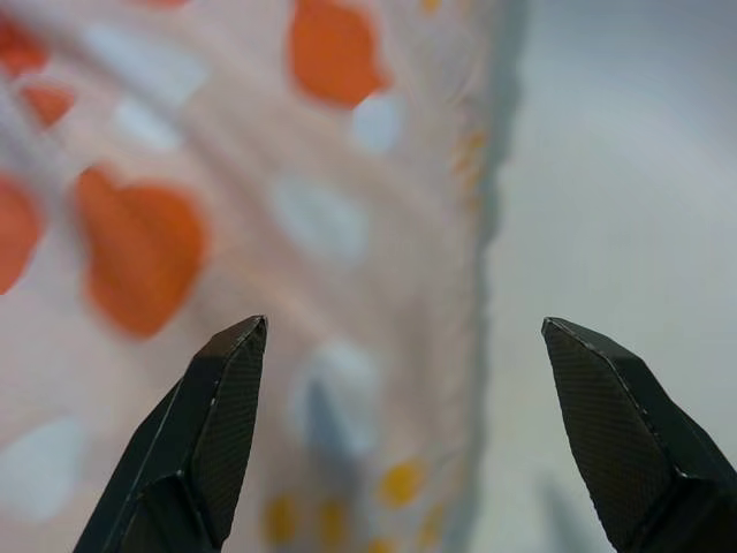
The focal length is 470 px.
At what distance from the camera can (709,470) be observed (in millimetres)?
68

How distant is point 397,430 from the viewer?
0.18m

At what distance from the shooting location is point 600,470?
90mm

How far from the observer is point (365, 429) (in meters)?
0.17

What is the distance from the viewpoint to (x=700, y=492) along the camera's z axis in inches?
2.65

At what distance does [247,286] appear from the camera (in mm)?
153

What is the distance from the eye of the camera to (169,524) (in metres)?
0.07

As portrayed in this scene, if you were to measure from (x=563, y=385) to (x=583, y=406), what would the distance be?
0.034ft

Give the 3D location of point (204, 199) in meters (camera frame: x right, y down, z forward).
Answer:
(-0.052, -0.023, 0.151)

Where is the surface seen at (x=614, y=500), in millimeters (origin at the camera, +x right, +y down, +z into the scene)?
(45, 41, 85)

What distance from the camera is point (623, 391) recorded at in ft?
0.27

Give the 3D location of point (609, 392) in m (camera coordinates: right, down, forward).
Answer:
(0.044, 0.022, 0.085)

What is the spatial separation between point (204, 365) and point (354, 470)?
0.333 feet

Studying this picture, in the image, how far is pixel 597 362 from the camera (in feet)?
0.30
